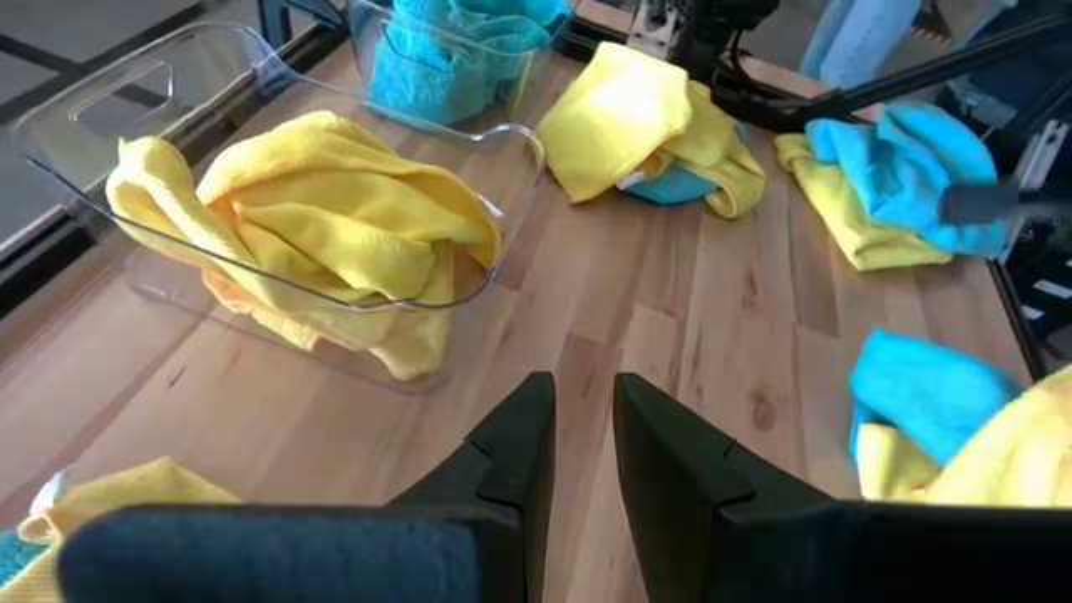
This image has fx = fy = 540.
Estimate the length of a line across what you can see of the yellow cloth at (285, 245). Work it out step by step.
True size ≈ 14.4 cm
Opposite edges: (250, 314), (348, 123)
Apparent size = √((348 - 250)² + (314 - 123)²) = 215 px
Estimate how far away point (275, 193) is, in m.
0.330
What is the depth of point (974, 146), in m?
0.541
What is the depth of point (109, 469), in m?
0.281
